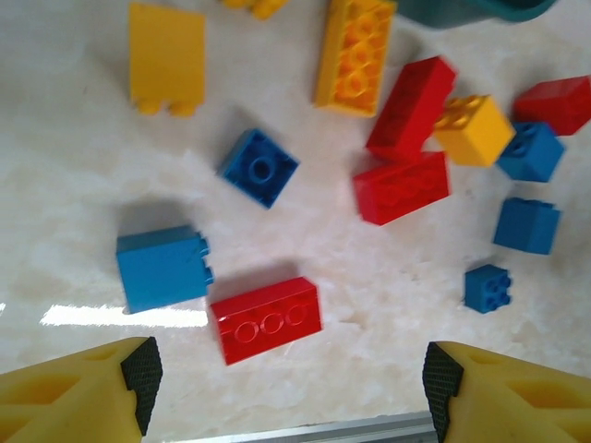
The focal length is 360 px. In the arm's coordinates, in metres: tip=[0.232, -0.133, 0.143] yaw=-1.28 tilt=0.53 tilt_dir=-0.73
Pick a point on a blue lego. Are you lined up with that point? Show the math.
Blue lego: pixel (164, 271)
Where the gripper would land: (203, 260)
Offset right in the image ~ -0.019 m
Offset up in the image ~ -0.004 m
Image right, in the arm's axes = (cos(yaw), sin(yaw)) = (cos(-1.28), sin(-1.28)) = (0.287, -0.958)
Image up, in the arm's axes = (-sin(yaw), cos(yaw)) = (0.958, 0.287)
Move = offset right * image right + offset up * image up = -0.019 * (0.287, -0.958) + (-0.004) * (0.958, 0.287) = (-0.009, 0.017) m
Target = tip + move = (0.232, -0.133) + (-0.009, 0.017) = (0.223, -0.116) m
Distance to move = sqrt((-0.009)**2 + 0.017**2) = 0.019 m
Lined up (within 0.02 m)? 0.019 < 0.02, so yes
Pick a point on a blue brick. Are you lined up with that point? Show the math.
Blue brick: pixel (530, 159)
Where the gripper would land: (203, 260)
Offset right in the image ~ 0.242 m
Offset up in the image ~ 0.050 m
Image right, in the arm's axes = (cos(yaw), sin(yaw)) = (cos(-1.28), sin(-1.28)) = (0.287, -0.958)
Image up, in the arm's axes = (-sin(yaw), cos(yaw)) = (0.958, 0.287)
Move = offset right * image right + offset up * image up = 0.242 * (0.287, -0.958) + 0.050 * (0.958, 0.287) = (0.117, -0.217) m
Target = tip + move = (0.232, -0.133) + (0.117, -0.217) = (0.349, -0.350) m
Distance to move = sqrt(0.117**2 + (-0.217)**2) = 0.247 m
Lined up (within 0.02 m)? 0.247 >= 0.02, so no
